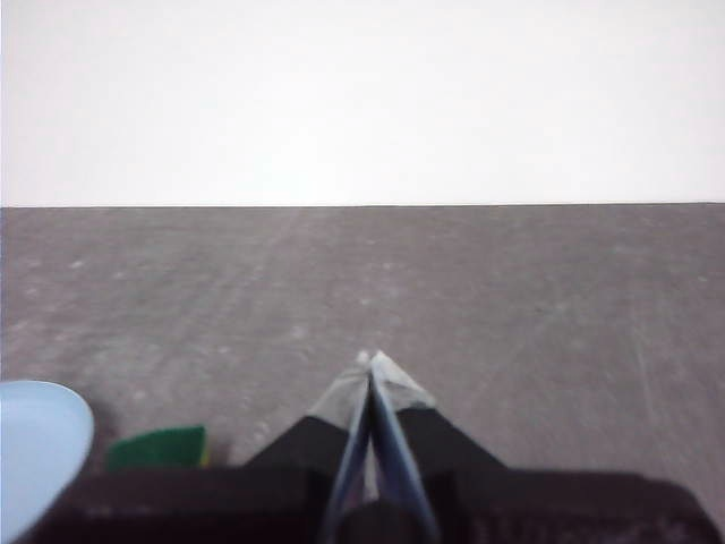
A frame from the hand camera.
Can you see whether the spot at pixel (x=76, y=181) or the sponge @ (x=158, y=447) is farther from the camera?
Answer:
The spot at pixel (x=76, y=181).
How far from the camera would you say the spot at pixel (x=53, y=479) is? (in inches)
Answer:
14.8 inches.
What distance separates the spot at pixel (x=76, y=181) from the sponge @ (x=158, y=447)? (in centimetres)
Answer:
65.1 centimetres.
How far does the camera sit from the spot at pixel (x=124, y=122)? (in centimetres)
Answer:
79.0 centimetres.
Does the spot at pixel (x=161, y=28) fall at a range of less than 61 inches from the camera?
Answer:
Yes.
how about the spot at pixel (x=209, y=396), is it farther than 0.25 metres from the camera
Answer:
Yes.
